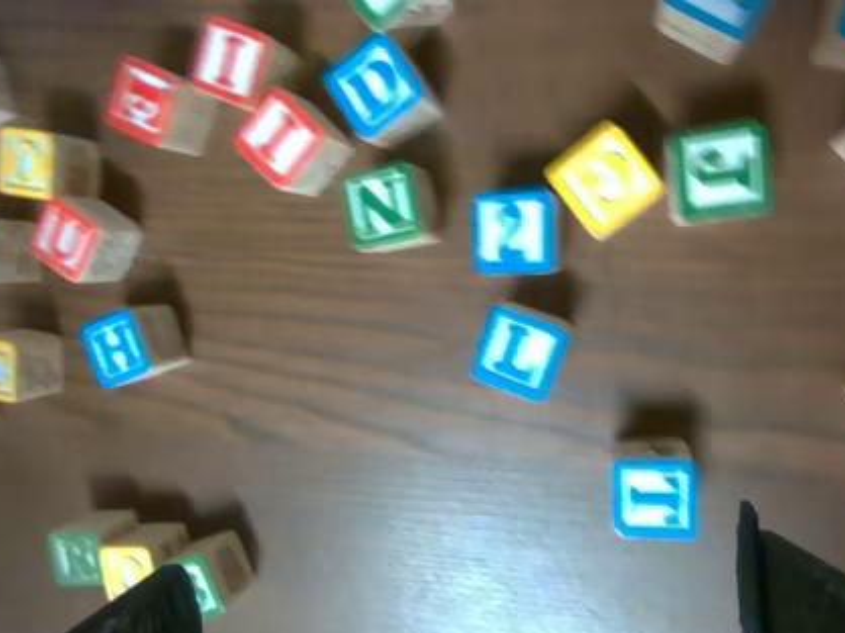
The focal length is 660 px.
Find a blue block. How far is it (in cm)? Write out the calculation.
Pixel: (514, 213)
Edge pixels: (515, 191), (515, 274)
Size in the image = 274 - 191 = 83 px
Real size ~ 3.1 cm
Distance = focal length * real size / size in the image = 660 * 3.1 / 83 = 24.7 cm
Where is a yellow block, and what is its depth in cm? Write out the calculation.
Pixel: (603, 178)
Edge pixels: (576, 144), (633, 215)
Size in the image = sqrt((633 - 576)**2 + (215 - 144)**2) = 91 px
Real size ~ 3.3 cm
Distance = focal length * real size / size in the image = 660 * 3.3 / 91 = 23.9 cm
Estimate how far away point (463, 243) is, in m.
0.283
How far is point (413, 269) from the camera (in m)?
0.291
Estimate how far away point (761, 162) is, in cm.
22.2
